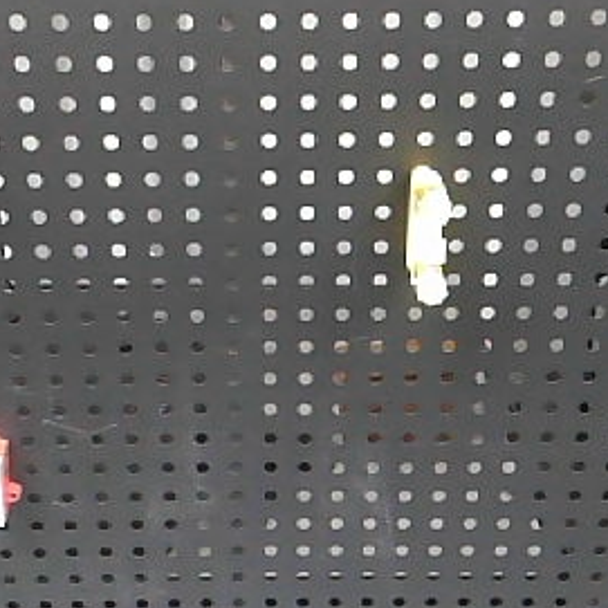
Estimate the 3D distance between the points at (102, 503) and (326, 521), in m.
0.106
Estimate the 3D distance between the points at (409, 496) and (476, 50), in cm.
20.8
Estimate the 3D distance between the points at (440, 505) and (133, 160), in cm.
21.6
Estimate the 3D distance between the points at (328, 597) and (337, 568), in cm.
1.9
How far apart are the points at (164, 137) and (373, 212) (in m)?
0.091
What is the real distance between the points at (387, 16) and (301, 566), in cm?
26.2
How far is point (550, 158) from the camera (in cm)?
44.7
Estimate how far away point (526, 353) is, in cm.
48.5
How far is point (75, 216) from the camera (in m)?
0.453
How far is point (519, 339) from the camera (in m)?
0.481
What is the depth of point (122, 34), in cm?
42.2
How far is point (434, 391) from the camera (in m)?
0.494
